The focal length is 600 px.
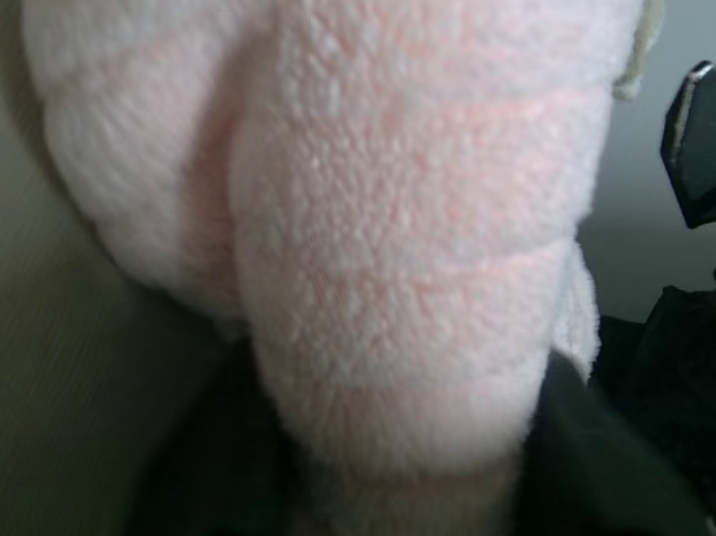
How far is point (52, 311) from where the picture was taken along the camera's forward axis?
0.248 ft

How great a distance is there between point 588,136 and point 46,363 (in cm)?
7.0

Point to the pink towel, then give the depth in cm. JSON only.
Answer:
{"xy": [402, 218], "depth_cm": 5.5}

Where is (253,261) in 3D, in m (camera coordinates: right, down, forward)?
(-0.011, -0.001, 0.061)

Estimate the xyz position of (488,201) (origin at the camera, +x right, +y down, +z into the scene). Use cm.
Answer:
(1.2, -0.6, 5.7)

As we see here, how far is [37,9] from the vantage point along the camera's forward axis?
58mm

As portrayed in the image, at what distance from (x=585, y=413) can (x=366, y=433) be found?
0.024 metres

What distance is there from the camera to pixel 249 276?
0.062 meters

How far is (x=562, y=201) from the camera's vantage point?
2.41 inches

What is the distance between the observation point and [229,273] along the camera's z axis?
6.8cm

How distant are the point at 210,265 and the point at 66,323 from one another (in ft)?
0.081

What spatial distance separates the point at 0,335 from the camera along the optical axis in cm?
7.1

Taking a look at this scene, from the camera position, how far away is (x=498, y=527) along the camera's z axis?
0.068m

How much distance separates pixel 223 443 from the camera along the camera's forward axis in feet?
0.192

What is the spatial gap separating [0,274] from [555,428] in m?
0.066
